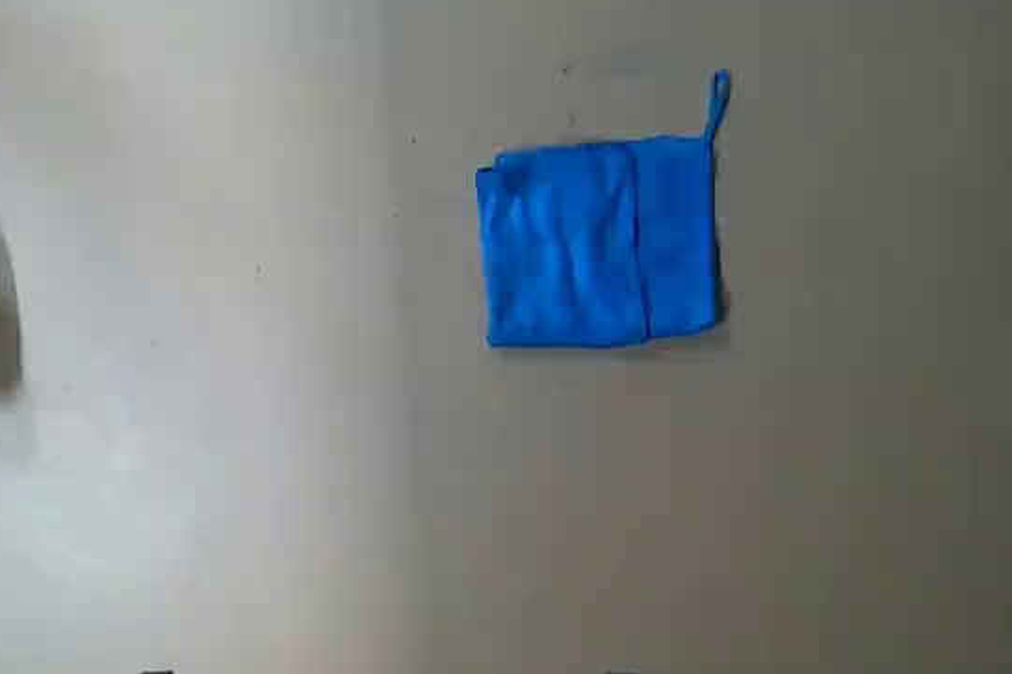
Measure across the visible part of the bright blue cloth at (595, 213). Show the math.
Actual span ≈ 17.1 cm
Opposite edges: (479, 222), (712, 205)
Span in pixels = √((712 − 479)² + (222 − 205)²) = 234 px
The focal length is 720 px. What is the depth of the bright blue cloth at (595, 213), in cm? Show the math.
Depth = focal length × actual span ÷ span in pixels = 720 × 17.1 ÷ 234 = 52.6 cm
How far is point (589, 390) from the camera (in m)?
0.561
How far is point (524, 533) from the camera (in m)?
0.588
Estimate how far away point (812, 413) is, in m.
0.546
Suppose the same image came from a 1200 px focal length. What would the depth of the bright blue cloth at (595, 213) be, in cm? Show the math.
Depth = focal length × actual span ÷ span in pixels = 1200 × 17.1 ÷ 234 = 87.7 cm
